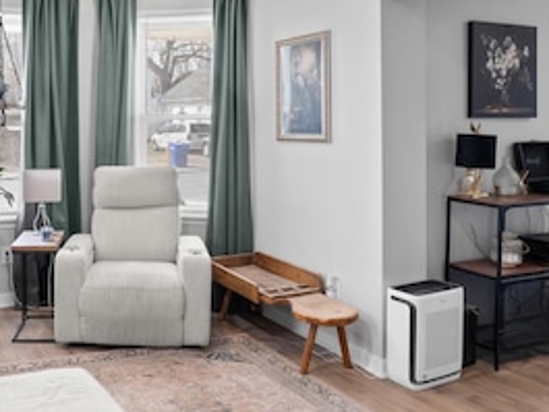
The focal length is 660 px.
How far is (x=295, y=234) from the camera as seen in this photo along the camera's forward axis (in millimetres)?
4573

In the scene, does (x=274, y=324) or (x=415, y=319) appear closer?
(x=415, y=319)

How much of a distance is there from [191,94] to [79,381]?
2980mm

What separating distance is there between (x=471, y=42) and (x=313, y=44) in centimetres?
94

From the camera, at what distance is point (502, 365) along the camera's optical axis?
422 centimetres

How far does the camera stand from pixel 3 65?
452cm

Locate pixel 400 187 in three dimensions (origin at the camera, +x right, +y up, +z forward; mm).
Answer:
(664, 122, 3885)

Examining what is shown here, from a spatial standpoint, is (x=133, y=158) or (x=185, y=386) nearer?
(x=185, y=386)

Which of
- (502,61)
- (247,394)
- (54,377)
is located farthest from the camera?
(502,61)

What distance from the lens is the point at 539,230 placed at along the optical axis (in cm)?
486

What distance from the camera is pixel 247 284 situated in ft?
14.3

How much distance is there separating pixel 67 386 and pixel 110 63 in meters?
2.92

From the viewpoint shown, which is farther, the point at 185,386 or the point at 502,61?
the point at 502,61

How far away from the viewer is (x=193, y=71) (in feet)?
16.4

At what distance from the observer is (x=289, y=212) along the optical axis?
4612 millimetres

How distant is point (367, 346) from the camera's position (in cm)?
405

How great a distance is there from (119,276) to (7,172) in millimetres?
1462

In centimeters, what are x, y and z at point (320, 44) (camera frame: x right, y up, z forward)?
(27, 101, 416)

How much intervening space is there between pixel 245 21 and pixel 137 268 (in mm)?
1944

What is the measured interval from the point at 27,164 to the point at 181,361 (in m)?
1.81

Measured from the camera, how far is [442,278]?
438cm

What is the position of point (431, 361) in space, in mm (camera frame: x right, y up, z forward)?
(767, -773, 3806)

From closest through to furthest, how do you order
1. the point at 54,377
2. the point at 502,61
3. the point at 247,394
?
the point at 54,377 → the point at 247,394 → the point at 502,61
